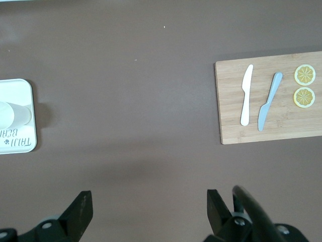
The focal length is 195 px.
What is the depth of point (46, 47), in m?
0.577
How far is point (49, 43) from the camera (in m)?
0.576
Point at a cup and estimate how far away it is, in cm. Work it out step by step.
Position in the image: (13, 116)
Endpoints: (15, 104), (15, 128)
Size in pixels = 128 - 104 = 24 px
Physical size ~ 6.3 cm
Distance = focal length * physical size / size in pixels = 195 * 6.3 / 24 = 51.2 cm
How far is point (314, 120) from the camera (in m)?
0.547
